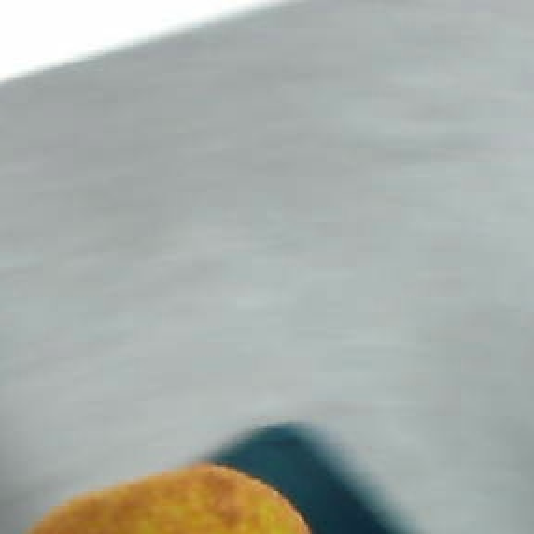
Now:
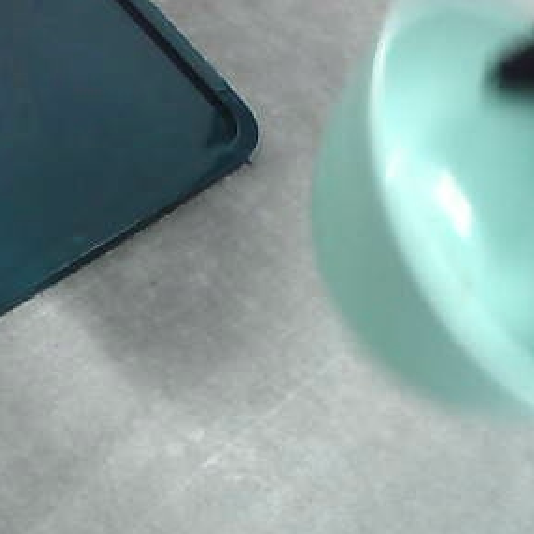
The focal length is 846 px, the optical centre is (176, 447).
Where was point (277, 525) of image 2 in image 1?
out of view
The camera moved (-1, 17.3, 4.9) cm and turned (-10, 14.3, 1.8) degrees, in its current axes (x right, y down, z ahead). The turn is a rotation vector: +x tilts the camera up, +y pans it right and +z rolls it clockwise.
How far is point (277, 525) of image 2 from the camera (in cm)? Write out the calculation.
Same point in image 1: out of view, so can't triangulate
Depth ≈ 36.7 cm
